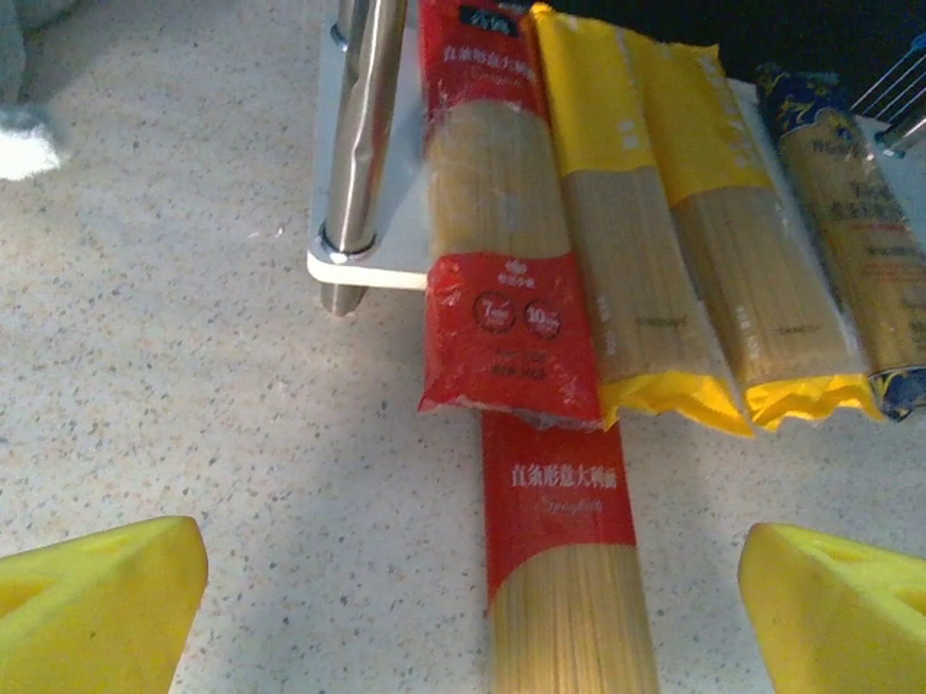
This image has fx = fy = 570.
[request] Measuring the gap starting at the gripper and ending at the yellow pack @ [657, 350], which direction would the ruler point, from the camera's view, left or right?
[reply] right
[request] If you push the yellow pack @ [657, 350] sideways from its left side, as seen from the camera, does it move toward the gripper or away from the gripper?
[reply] away from the gripper
